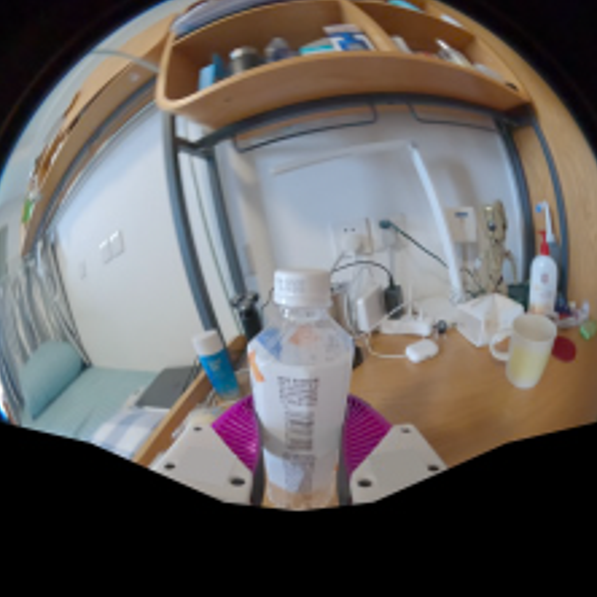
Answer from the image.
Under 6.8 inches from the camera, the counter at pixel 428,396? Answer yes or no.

No

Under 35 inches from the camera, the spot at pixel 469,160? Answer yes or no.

Yes

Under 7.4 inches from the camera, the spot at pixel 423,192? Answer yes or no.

No

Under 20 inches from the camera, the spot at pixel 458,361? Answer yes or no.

Yes

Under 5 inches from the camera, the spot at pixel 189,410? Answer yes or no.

No

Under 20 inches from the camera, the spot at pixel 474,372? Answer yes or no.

Yes

